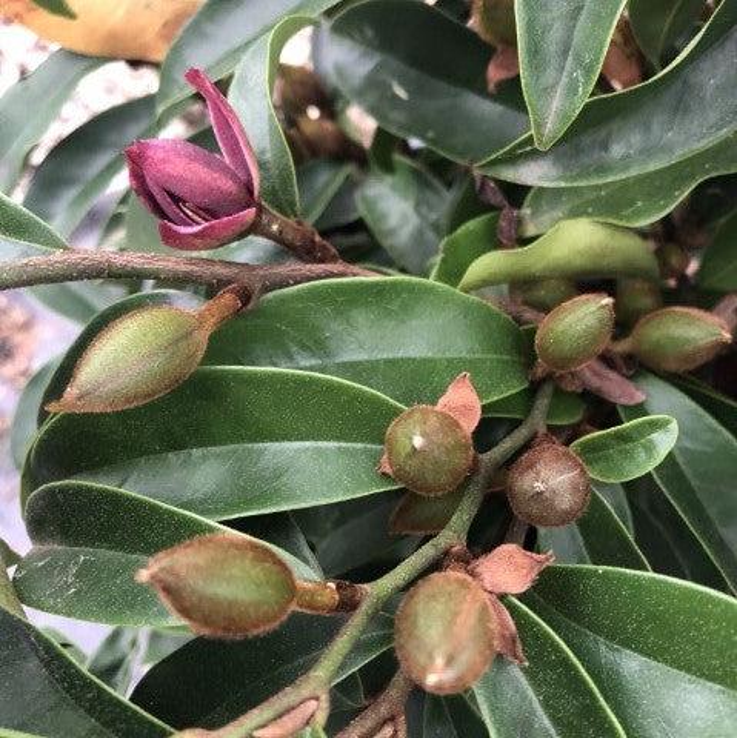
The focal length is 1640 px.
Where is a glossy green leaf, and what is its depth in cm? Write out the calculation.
Pixel: (230, 445)
Edges: (26, 460), (383, 435)
Apparent size = √((383 - 26)² + (460 - 435)²) = 358 px
Physical size ≈ 4.8 cm
Distance = focal length × physical size / apparent size = 1640 × 4.8 / 358 = 22.0 cm
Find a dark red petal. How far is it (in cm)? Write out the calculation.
Pixel: (228, 129)
Edges: (196, 69), (257, 199)
Apparent size = √((257 - 196)² + (199 - 69)²) = 144 px
Physical size ≈ 1.9 cm
Distance = focal length × physical size / apparent size = 1640 × 1.9 / 144 = 21.6 cm
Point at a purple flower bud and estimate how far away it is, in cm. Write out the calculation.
Pixel: (199, 179)
Edges: (193, 249), (206, 77)
Apparent size = √((206 - 193)² + (249 - 77)²) = 172 px
Physical size ≈ 2.3 cm
Distance = focal length × physical size / apparent size = 1640 × 2.3 / 172 = 21.9 cm
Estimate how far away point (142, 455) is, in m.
0.22
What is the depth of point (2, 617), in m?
0.21
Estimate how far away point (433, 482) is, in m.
0.20
